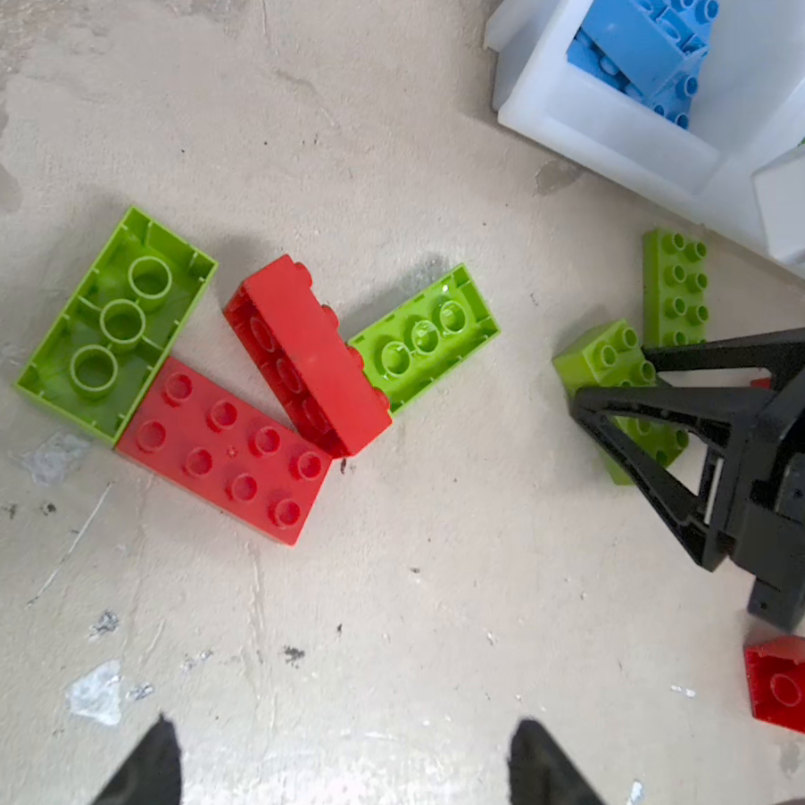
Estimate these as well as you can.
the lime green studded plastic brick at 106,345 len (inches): 2.5
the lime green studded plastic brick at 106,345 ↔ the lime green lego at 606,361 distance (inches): 8.2
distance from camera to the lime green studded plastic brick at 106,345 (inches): 7.1
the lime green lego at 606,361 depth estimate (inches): 10.6
